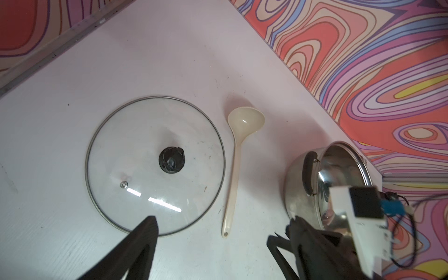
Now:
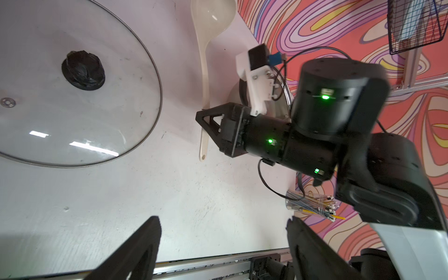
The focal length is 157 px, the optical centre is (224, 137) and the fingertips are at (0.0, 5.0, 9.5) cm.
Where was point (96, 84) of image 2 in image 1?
[177, 170]
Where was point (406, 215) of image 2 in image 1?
out of view
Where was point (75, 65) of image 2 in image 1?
[167, 159]
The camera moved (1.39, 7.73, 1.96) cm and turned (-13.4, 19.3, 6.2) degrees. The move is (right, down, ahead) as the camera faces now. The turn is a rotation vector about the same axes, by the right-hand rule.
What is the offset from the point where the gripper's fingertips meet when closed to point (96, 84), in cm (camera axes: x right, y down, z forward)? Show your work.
In image 1: (177, 170)
Lens distortion: small, but non-square pixels can throw off triangulation
Depth ≈ 21.6 cm
Right of the camera ≈ -17.8 cm
Down from the camera ≈ -6.9 cm
From the fingertips = (right, down, depth) - fingertips = (-17.8, -6.9, 21.6) - (0.0, 5.0, 9.5) = (-17.8, -11.9, 12.1) cm
Between the fingers? no
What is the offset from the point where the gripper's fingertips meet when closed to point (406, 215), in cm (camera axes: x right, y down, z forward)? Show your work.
In image 1: out of view, so can't triangulate
Depth ≈ 14.0 cm
Right of the camera ≈ 16.3 cm
Down from the camera ≈ 6.6 cm
From the fingertips = (right, down, depth) - fingertips = (16.3, 6.6, 14.0) - (0.0, 5.0, 9.5) = (16.3, 1.6, 4.5) cm
Between the fingers? no
